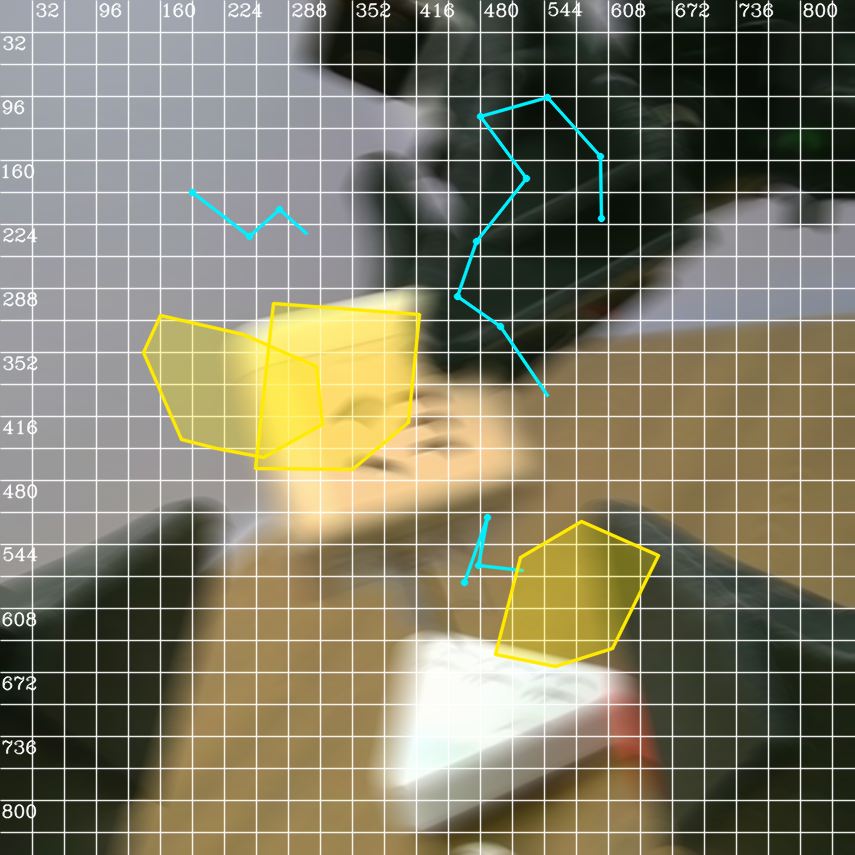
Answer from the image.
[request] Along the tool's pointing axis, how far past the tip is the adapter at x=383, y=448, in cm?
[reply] 1.3 cm
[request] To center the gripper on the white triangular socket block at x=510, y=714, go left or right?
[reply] right
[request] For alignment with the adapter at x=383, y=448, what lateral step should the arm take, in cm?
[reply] left 0.5 cm
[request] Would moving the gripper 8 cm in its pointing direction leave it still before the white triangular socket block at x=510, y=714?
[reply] no
